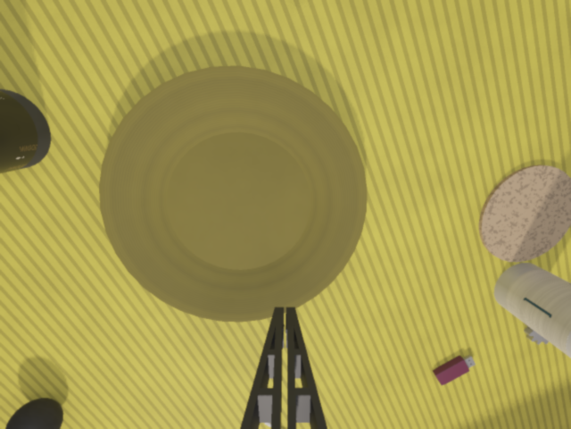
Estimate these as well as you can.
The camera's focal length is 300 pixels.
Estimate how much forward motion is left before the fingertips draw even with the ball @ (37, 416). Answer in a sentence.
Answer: For the fingertips to be even with the ball @ (37, 416), the arm must advance 2.2 in.
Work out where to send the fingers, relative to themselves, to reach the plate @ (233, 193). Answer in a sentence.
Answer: For the tool tip to get to the plate @ (233, 193), move it 1.7 in left, 0.7 in up and 4.9 in forward.
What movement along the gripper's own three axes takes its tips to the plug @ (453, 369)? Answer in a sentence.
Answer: Expressed in the hand's own frame, the displacement to the plug @ (453, 369) is 7.4 in right, 7.4 in down and 4.7 in forward.
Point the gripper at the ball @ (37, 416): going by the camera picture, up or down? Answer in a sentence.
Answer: In the wrist camera frame, the gripper points at the ball @ (37, 416) by going down.
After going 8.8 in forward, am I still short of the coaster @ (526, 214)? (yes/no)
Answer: No.
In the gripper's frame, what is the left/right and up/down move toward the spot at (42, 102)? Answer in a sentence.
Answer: In the plane at right angles to the fingers, the tool must move to align with the spot at (42, 102) by 7.1 in left and 3.5 in up.
